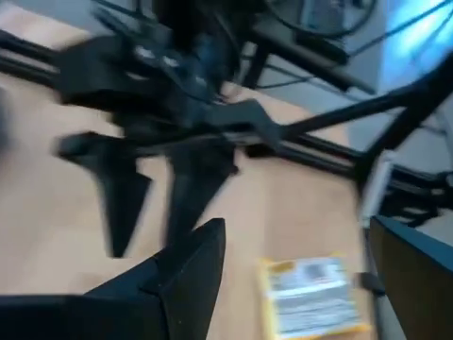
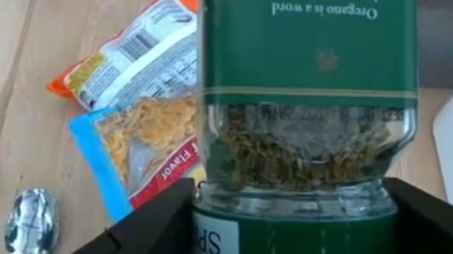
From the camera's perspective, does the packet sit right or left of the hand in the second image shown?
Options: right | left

left

